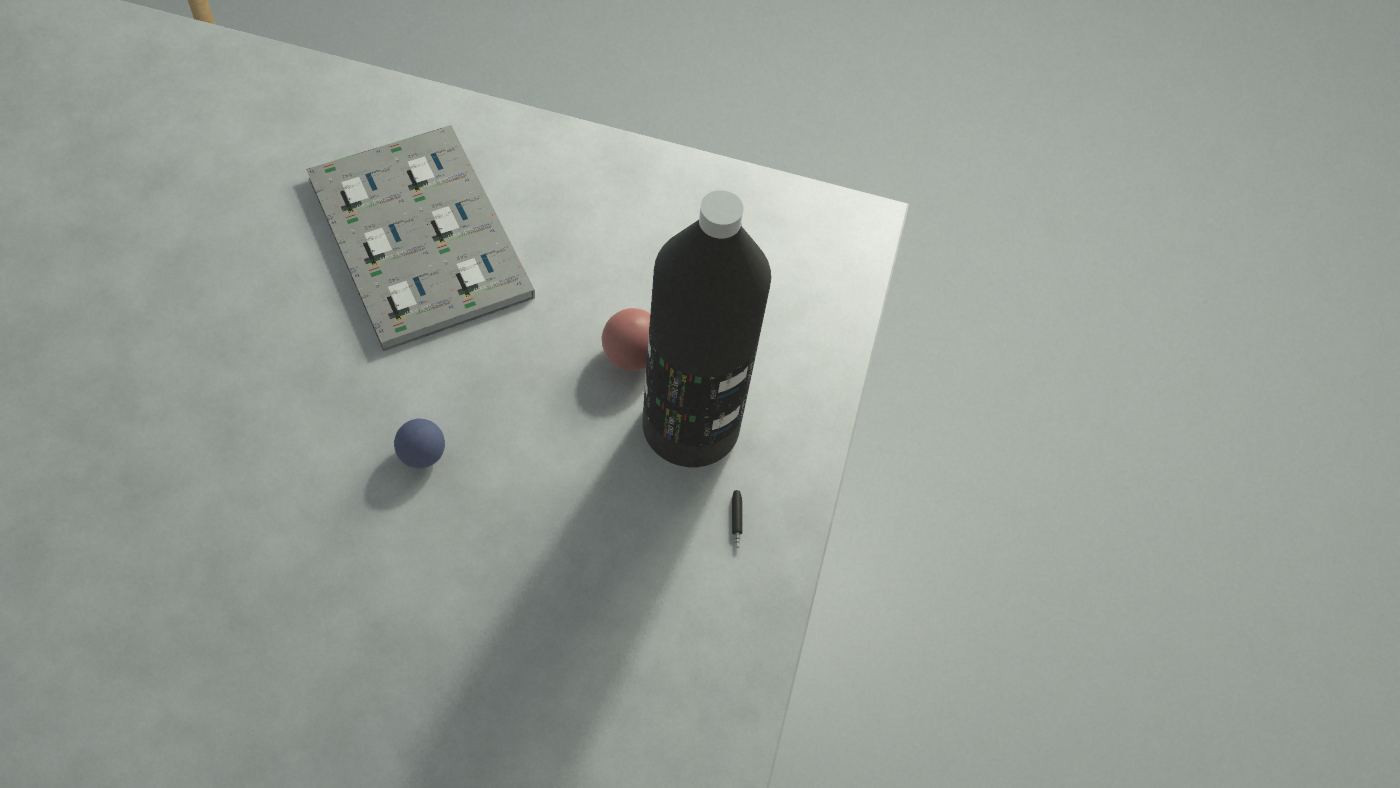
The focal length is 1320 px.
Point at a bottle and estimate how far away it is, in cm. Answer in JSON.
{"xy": [703, 334], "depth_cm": 97.7}
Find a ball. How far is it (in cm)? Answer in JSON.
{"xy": [419, 443], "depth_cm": 110.9}
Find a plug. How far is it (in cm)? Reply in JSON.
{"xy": [737, 516], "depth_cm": 113.2}
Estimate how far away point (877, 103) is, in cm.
237.1
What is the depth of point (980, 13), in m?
2.506
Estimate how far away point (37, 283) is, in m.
1.207
